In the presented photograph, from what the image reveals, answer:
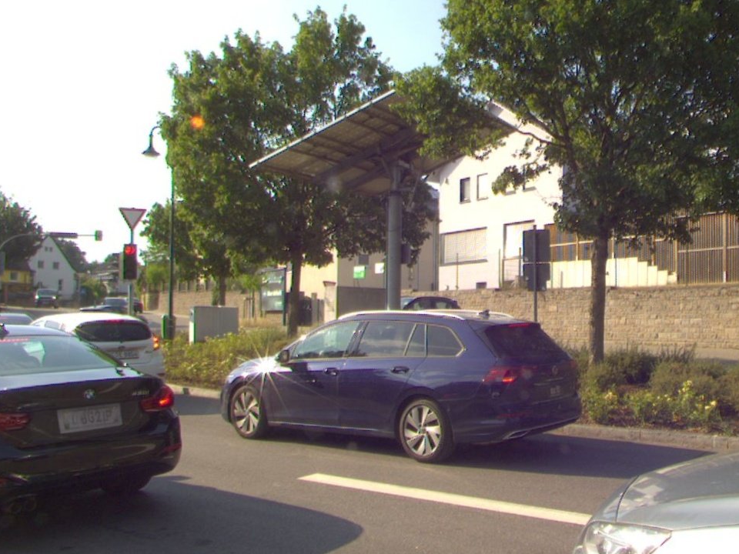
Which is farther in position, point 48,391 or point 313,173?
point 313,173

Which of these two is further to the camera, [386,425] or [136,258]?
[136,258]

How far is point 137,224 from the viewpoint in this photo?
2657cm

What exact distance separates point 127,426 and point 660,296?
22.9 metres

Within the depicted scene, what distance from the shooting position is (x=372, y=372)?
788cm

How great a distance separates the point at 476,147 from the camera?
37.0 ft

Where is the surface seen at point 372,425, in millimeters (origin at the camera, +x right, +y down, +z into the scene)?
(54, 1464, 7793)

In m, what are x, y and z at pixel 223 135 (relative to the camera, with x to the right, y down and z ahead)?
(-3.08, -2.96, 17.42)

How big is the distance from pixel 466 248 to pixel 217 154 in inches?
1067

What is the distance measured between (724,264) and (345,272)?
1289 inches

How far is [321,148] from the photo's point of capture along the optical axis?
14.9 meters

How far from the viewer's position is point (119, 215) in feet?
86.9

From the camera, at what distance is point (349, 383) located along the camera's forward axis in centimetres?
804

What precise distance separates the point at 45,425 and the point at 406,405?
357 cm

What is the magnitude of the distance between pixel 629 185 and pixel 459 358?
4.25 meters

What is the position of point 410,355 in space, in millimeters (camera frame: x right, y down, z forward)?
(434, 774, 7772)

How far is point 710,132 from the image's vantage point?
8.88m

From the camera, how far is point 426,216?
65.3ft

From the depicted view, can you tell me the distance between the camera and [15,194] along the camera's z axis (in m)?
61.7

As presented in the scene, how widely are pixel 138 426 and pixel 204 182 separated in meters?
13.4

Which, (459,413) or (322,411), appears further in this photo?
(322,411)

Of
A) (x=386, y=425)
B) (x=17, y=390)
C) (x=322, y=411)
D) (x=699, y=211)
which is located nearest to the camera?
(x=17, y=390)

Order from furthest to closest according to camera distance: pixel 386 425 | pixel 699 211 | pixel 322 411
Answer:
1. pixel 699 211
2. pixel 322 411
3. pixel 386 425
